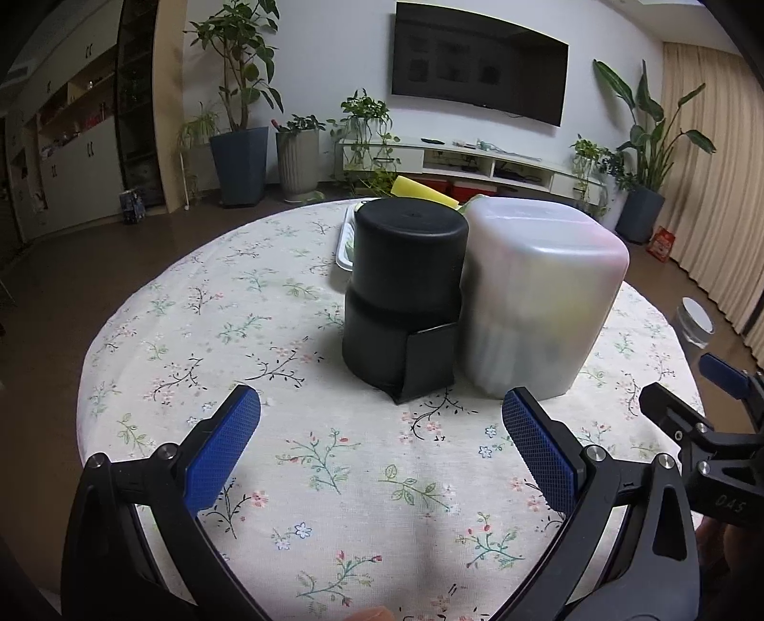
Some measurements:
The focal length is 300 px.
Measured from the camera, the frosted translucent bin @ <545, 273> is 0.134 m away.
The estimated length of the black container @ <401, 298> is 0.133 m.
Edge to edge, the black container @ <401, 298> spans 0.072 m.
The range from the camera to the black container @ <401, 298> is 0.163 m.
